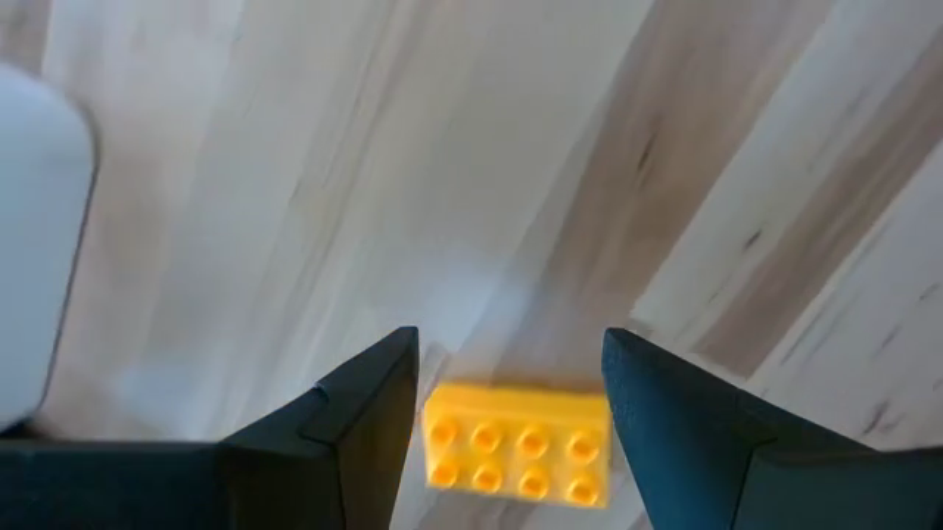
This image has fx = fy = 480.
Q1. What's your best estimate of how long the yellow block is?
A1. Tip to tip, the yellow block measures about 6.2cm.

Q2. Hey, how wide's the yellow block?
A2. The span of the yellow block from edge to edge is 3.8cm.

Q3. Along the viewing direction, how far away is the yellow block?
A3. Looking through the camera, the yellow block is about 16.1cm away.

